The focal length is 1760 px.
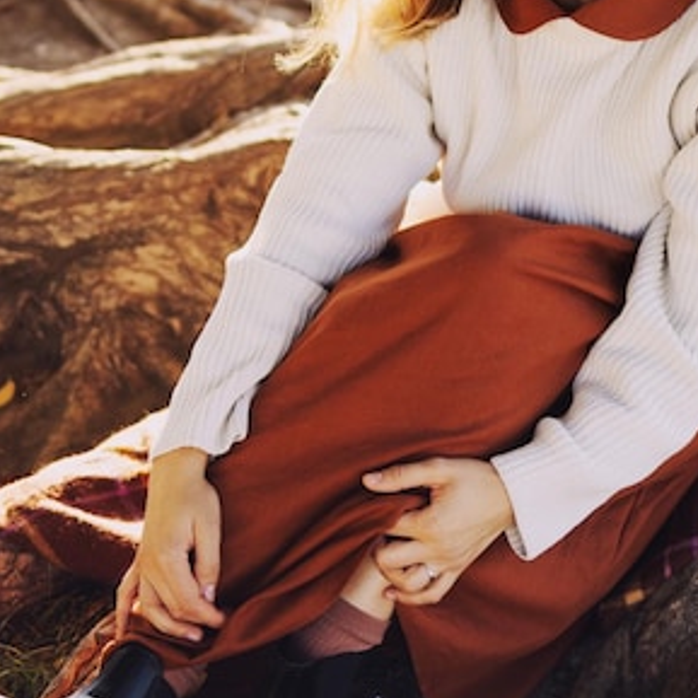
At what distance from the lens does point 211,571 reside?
2699 mm

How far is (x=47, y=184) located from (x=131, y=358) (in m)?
0.42

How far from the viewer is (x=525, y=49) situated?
111 inches

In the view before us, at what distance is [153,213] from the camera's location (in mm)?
3763

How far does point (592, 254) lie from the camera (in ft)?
8.86

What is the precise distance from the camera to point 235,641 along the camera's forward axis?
8.83ft

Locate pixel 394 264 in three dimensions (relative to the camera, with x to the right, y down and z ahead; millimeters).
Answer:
(72, -133, 2759)

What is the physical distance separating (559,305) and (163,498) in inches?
26.7

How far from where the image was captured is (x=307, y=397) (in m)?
2.69

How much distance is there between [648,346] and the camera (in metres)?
2.60

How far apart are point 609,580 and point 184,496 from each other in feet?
2.24

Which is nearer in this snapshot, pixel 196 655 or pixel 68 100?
pixel 196 655

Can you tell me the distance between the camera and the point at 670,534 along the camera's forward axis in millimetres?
2876

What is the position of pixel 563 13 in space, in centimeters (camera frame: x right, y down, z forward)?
(34, -53, 276)

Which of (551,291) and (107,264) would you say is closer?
(551,291)

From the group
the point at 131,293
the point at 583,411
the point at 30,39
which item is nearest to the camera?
the point at 583,411

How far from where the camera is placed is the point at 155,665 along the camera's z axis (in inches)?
107

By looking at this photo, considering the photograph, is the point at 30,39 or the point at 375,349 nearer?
the point at 375,349

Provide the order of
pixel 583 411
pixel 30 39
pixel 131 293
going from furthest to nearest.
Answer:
pixel 30 39, pixel 131 293, pixel 583 411

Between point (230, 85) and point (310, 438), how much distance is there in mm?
1809

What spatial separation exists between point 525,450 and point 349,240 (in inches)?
21.9

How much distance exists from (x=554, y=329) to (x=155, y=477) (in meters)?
0.66

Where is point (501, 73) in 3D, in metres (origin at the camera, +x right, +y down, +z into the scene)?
(0.25, -0.45, 2.86)
